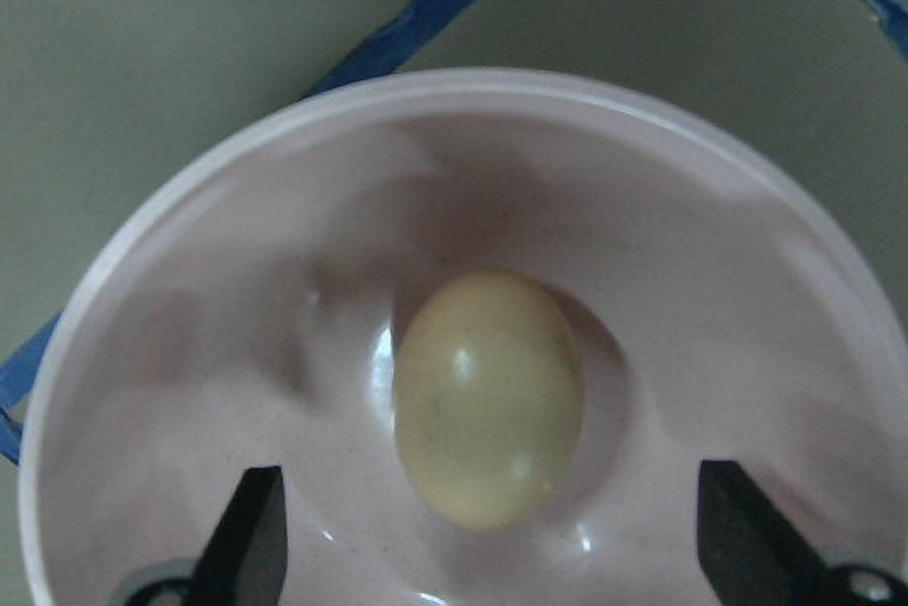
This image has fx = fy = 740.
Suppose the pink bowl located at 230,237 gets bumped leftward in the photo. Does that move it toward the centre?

no

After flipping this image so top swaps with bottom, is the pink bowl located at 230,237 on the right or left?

left

